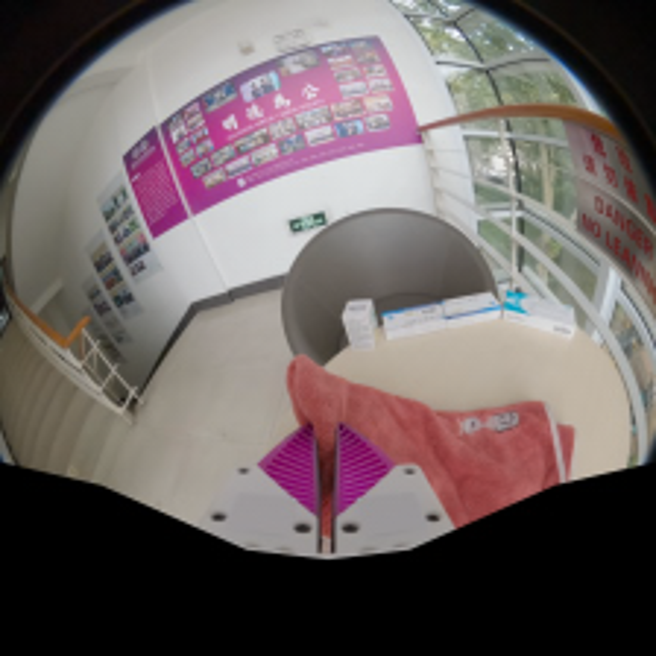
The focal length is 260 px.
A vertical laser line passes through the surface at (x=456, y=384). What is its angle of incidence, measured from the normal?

0°

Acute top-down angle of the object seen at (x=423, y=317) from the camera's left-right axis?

7°

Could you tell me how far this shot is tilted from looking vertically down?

55°

